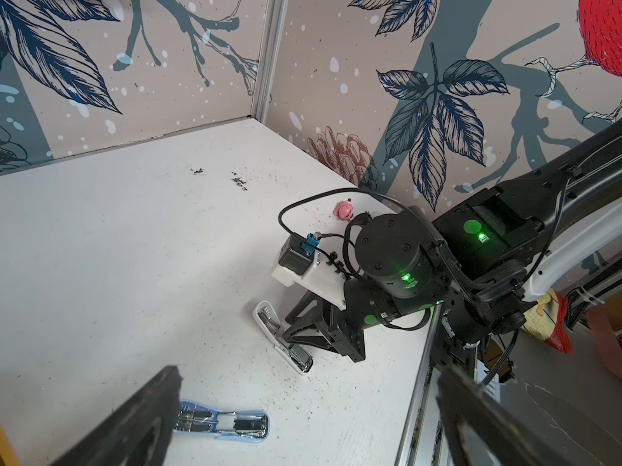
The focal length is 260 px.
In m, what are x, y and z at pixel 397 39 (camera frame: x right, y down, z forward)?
(0.197, -0.416, 0.595)

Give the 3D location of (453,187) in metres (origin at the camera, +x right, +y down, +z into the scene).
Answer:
(0.368, -0.111, 0.682)

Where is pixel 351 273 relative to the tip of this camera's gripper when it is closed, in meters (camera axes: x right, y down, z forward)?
(0.051, -0.003, 0.225)

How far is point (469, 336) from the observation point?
0.469 metres

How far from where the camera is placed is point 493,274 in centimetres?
24.6

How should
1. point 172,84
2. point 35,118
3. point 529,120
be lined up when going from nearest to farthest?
1. point 35,118
2. point 529,120
3. point 172,84

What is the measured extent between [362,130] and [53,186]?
68.3 centimetres

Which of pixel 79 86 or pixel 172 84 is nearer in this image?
pixel 79 86

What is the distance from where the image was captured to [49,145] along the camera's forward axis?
48.8 centimetres

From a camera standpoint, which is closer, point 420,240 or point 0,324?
point 420,240

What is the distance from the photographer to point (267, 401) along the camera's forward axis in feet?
1.077

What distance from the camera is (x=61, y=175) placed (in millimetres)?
459

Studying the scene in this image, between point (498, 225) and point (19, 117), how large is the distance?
28.52 inches

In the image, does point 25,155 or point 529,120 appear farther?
point 529,120

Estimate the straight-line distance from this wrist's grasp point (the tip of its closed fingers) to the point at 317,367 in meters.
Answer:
0.310

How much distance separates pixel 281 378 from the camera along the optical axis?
1.154 feet

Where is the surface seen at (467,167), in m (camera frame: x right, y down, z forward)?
(0.381, -0.150, 0.643)

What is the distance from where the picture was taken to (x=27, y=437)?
0.247 metres

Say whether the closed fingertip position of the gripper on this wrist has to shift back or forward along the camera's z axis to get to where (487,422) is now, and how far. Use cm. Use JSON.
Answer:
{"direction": "back", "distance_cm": 2.4}

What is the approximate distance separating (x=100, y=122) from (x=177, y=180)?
19.6 centimetres

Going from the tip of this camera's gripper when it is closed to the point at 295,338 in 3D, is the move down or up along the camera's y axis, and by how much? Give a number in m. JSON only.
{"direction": "down", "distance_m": 0.082}

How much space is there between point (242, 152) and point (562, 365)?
0.827 metres

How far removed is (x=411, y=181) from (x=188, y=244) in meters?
0.587

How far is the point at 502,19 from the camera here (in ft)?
1.615

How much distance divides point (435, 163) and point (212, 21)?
0.641 meters

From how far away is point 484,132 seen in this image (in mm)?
591

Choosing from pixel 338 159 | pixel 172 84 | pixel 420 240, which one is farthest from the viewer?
pixel 338 159
